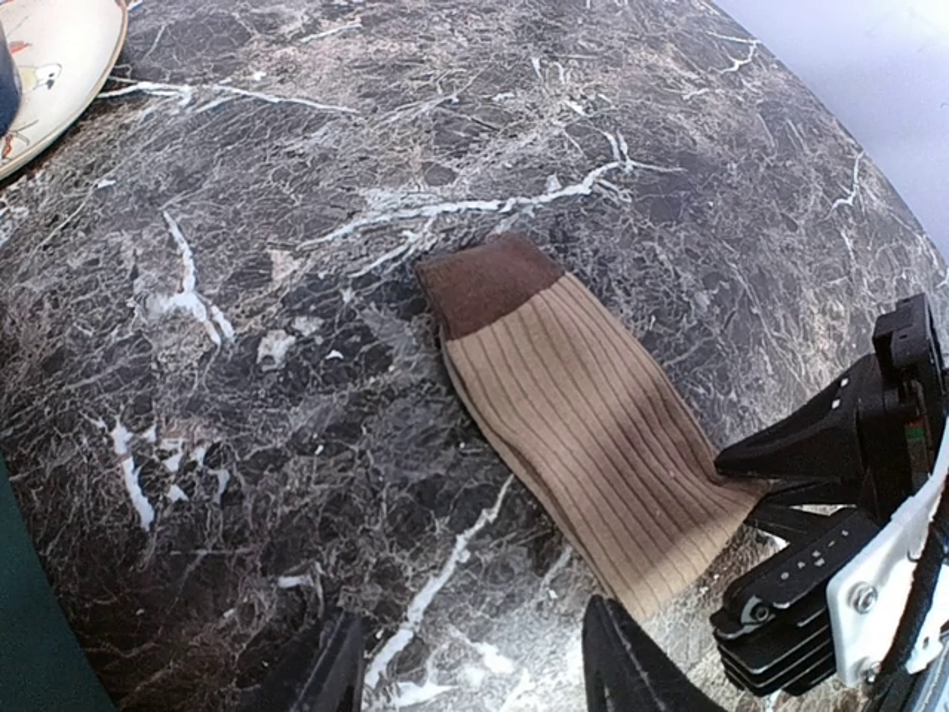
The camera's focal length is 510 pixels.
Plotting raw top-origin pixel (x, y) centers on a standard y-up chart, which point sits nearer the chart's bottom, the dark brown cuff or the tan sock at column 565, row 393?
the dark brown cuff
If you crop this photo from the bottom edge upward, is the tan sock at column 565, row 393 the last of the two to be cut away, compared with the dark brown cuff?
no
